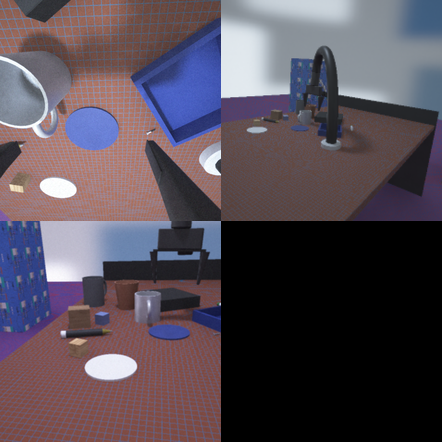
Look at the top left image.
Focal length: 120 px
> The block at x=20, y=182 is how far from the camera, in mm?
282 millimetres
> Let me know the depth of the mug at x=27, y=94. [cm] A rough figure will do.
18 centimetres
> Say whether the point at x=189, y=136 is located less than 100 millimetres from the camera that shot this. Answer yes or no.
no
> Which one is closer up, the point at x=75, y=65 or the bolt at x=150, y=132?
the point at x=75, y=65
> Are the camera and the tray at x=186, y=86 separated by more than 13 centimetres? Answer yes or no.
yes
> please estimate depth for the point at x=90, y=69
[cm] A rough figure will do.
18 centimetres
